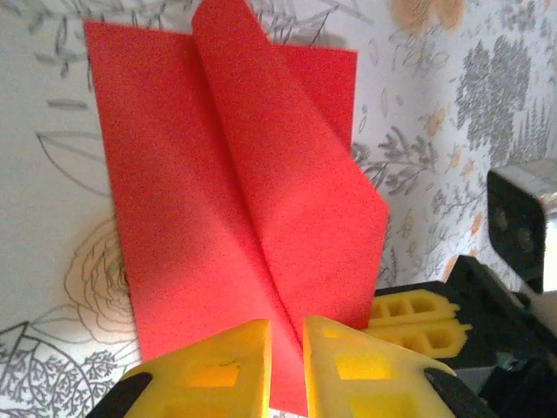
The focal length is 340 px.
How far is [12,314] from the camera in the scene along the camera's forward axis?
8.1 centimetres

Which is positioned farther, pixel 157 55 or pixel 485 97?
pixel 485 97

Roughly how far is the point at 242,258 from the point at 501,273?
15.70 inches

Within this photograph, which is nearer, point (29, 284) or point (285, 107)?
point (29, 284)

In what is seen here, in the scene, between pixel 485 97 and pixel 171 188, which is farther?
pixel 485 97

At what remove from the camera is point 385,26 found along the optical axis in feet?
0.50

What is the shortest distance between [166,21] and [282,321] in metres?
0.12

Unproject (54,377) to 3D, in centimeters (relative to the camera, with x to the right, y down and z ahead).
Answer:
(-6.1, 4.5, 9.0)

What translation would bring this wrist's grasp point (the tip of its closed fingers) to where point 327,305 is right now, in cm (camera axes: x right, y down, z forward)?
(1.7, 0.5, 4.7)

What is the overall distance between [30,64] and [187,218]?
0.05 m

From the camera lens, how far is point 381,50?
15.4 centimetres

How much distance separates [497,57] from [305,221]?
229mm

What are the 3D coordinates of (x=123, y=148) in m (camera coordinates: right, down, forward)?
(-0.042, -0.016, 0.089)

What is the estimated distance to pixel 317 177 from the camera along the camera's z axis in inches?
4.57

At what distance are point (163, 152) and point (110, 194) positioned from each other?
1.8 centimetres

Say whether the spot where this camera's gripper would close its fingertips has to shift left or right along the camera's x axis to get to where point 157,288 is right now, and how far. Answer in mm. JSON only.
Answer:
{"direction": "left", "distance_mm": 40}

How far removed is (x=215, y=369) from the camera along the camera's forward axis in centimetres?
7.2

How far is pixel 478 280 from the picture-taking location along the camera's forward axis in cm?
16.7

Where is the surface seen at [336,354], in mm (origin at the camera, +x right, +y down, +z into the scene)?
(11, 30, 70)

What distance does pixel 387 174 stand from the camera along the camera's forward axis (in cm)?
18.0

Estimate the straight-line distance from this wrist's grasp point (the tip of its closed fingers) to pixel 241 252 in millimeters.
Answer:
37

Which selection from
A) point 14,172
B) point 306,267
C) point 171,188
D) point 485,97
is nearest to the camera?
point 14,172

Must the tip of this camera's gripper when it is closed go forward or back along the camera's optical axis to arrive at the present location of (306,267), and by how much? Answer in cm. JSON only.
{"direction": "forward", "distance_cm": 3.8}

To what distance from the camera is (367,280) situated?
0.14 m

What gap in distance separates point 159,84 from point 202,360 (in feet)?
0.23

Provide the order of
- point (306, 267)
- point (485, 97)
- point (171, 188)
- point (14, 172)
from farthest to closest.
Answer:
point (485, 97), point (306, 267), point (171, 188), point (14, 172)

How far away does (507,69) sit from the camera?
0.27 meters
